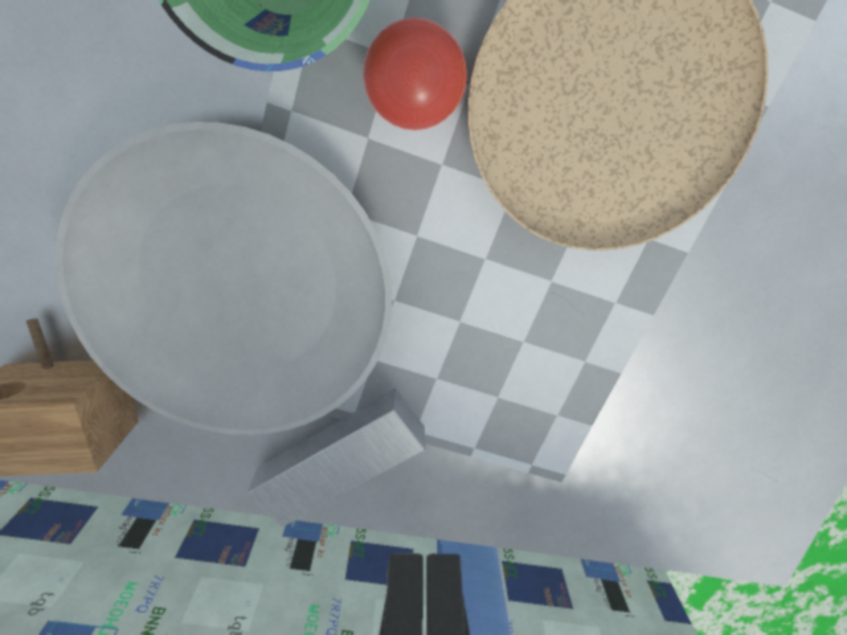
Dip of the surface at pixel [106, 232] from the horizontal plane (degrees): 30
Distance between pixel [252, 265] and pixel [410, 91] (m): 0.164
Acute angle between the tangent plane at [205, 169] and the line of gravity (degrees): 64
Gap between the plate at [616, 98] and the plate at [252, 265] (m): 0.073
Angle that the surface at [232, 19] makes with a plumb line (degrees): 30
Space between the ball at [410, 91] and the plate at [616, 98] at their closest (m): 0.007
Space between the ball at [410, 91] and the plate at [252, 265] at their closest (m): 0.044
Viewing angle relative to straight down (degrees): 23
